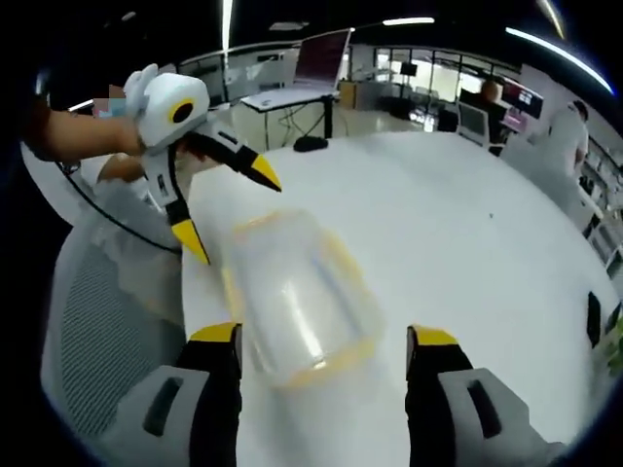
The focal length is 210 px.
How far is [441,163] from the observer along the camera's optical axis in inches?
19.63

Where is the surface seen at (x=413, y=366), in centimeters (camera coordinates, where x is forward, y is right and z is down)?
(6.5, 3.7, 5.2)

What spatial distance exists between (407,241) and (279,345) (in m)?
0.226

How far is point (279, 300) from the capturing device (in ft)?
0.764

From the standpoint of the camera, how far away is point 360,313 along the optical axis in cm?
21.8

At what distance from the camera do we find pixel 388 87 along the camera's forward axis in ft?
12.487

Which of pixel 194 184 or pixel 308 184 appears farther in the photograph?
pixel 194 184

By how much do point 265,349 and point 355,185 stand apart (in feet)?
1.097

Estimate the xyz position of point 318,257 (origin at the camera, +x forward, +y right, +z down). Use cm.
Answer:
(27.6, -0.1, 2.8)

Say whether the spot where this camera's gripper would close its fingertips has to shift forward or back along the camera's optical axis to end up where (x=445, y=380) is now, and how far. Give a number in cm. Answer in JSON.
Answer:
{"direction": "back", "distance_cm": 8.3}

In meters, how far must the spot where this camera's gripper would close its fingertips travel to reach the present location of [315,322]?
0.095

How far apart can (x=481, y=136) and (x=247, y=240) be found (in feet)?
7.548

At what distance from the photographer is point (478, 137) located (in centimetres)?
146.1

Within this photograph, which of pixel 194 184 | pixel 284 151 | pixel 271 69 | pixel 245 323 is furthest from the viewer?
pixel 271 69

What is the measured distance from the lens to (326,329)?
207mm

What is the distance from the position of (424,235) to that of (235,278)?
28.9cm

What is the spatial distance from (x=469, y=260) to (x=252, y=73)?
562.9 cm

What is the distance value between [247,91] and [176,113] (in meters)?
5.317

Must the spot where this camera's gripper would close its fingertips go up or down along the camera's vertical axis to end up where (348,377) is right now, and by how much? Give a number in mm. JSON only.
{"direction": "down", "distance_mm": 84}

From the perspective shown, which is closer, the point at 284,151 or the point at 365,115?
the point at 284,151

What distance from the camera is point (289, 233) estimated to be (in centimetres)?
31.1

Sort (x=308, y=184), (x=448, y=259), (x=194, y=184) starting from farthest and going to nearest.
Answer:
(x=194, y=184), (x=308, y=184), (x=448, y=259)

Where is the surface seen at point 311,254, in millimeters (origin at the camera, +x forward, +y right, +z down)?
(280, -11, 24)

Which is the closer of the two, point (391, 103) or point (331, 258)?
point (331, 258)

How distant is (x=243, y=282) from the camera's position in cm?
25.0

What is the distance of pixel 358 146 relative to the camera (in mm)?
560

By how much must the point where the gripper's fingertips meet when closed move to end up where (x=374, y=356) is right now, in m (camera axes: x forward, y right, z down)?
(0.054, 0.045, 0.068)
